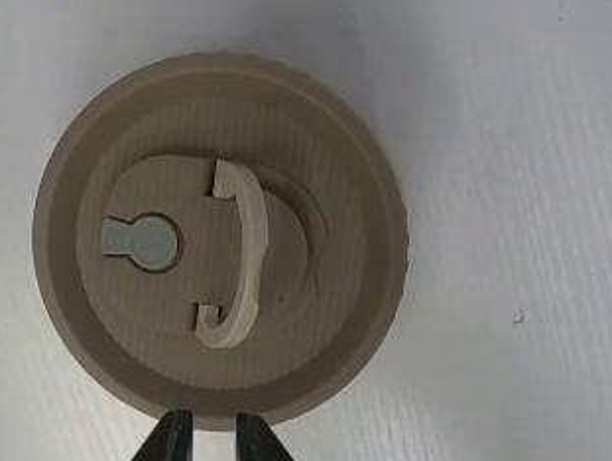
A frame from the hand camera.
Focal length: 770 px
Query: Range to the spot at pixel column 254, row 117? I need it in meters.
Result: Estimated at 0.232 meters.
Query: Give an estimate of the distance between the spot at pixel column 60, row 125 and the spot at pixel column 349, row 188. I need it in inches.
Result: 4.9 inches
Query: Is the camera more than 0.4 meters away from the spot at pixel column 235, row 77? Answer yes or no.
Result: No.
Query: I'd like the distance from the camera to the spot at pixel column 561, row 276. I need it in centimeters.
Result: Maybe 29.3 centimeters.
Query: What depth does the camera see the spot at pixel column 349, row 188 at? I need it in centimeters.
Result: 23.4 centimeters.
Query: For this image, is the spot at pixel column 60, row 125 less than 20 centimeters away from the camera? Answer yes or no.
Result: No.
